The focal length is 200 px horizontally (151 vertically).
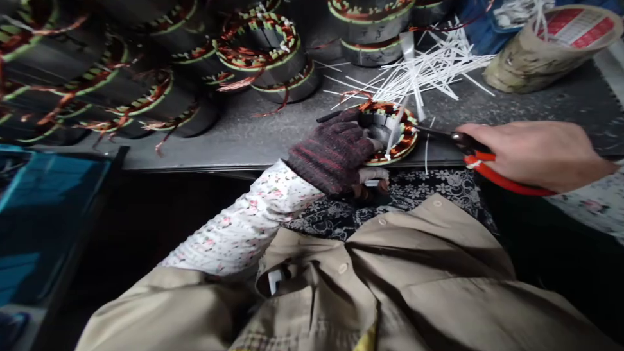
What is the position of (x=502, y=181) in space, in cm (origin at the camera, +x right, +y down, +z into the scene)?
(20.2, 0.7, 19.9)

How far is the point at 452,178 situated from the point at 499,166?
20.3 centimetres

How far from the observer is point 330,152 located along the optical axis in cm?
20.9

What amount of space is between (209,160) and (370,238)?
328 mm

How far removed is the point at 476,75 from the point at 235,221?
44.4 cm

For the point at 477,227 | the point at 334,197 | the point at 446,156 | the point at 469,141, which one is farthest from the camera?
the point at 334,197

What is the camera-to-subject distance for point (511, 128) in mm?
185

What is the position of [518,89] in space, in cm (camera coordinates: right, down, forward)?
(29.3, -16.2, 24.3)

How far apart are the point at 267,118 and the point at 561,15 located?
1.396 feet

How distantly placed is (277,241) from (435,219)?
13.37 inches

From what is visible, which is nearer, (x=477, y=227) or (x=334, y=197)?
(x=477, y=227)

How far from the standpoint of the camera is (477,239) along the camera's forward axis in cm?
34.4

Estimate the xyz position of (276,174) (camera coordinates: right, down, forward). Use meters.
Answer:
(-0.038, -0.004, 0.228)

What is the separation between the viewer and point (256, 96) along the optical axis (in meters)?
0.369

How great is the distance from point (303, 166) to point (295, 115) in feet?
0.556

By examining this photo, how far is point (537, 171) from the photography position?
177 mm

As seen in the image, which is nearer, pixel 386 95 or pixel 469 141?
pixel 469 141

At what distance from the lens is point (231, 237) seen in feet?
0.796

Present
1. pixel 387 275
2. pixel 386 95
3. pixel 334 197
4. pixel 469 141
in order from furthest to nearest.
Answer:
pixel 334 197 → pixel 386 95 → pixel 387 275 → pixel 469 141

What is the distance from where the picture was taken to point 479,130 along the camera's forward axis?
0.198 m

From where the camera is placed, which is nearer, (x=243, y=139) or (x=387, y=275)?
(x=387, y=275)

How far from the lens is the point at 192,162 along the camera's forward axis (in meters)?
0.373

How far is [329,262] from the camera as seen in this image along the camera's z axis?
0.971 feet
